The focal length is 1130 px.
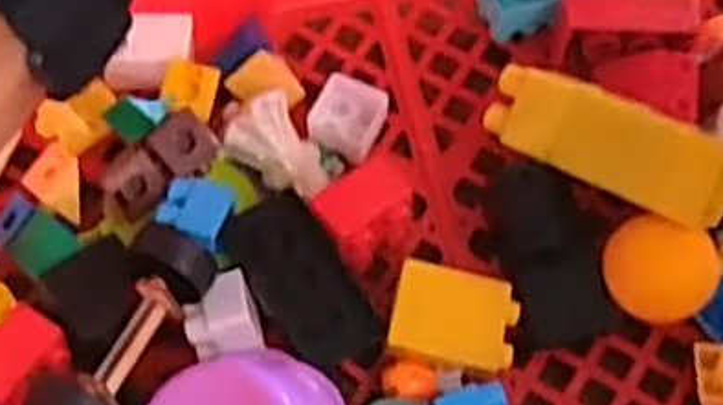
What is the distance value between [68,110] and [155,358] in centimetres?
10.2

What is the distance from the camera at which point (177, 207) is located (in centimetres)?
38.7

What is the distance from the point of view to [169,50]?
42.8cm

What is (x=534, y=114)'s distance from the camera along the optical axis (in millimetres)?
412

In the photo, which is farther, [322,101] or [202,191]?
[322,101]

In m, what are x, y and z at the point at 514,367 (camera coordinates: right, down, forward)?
(0.052, 0.058, 0.404)

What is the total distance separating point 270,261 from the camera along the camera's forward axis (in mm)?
396

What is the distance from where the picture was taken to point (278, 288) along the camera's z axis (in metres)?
0.396

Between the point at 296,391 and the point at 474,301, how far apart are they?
0.074 m

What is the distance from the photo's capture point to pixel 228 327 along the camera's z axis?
1.232 ft

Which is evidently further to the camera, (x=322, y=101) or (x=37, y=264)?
(x=322, y=101)

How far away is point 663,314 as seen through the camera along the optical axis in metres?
0.407

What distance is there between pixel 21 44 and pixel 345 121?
0.221 m

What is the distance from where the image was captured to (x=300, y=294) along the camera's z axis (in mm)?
395

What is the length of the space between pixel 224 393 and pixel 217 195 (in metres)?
0.080

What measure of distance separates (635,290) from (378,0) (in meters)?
0.155

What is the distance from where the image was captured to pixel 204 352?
0.384 metres

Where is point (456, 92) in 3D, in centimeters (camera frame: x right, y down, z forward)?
(3.6, -4.3, 45.2)

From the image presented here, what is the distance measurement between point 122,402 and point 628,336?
179 millimetres

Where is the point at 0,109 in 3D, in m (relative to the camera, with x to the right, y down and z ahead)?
(-0.073, -0.019, 0.224)
